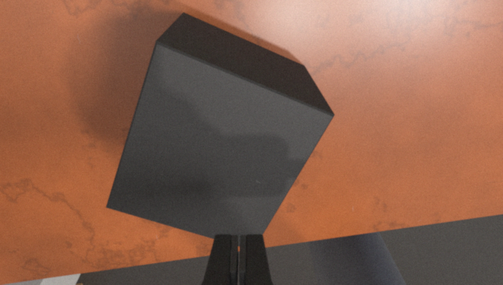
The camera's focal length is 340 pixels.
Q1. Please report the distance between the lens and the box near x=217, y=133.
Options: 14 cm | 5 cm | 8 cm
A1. 14 cm

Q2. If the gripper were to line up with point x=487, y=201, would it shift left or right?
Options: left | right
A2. right

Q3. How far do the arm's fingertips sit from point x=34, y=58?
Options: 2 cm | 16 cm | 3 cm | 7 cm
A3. 16 cm

